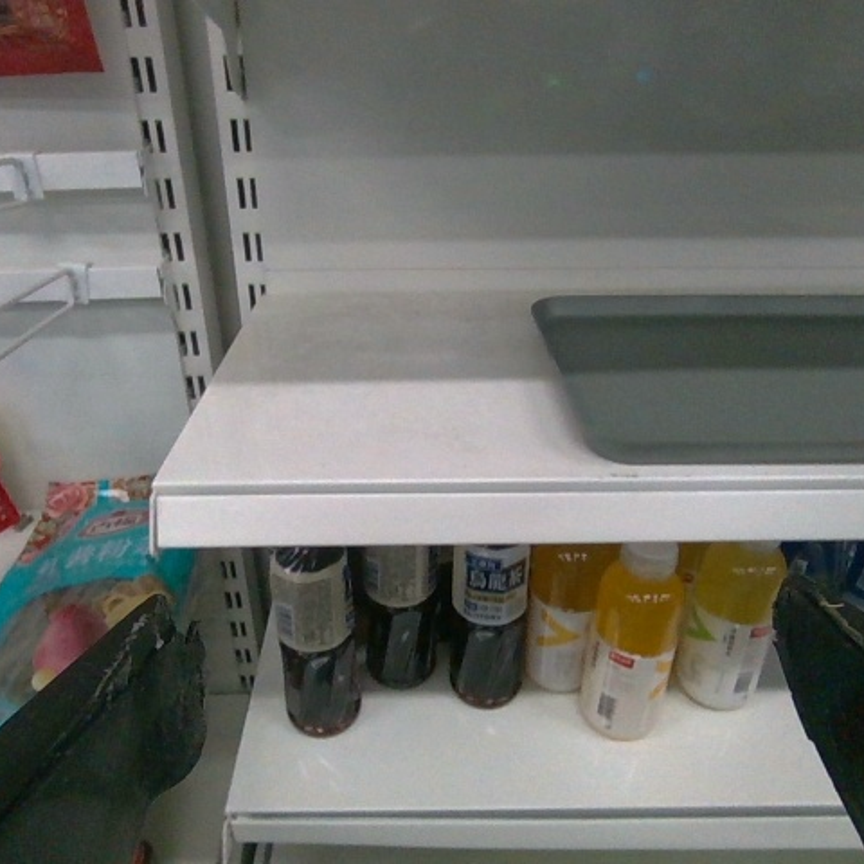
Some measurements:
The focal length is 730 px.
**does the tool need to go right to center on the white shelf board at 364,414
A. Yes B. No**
B.

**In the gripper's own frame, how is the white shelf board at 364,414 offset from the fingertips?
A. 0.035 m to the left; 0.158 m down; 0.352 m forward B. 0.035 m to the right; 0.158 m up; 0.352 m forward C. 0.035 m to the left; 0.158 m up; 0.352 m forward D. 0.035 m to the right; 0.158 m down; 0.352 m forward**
A.

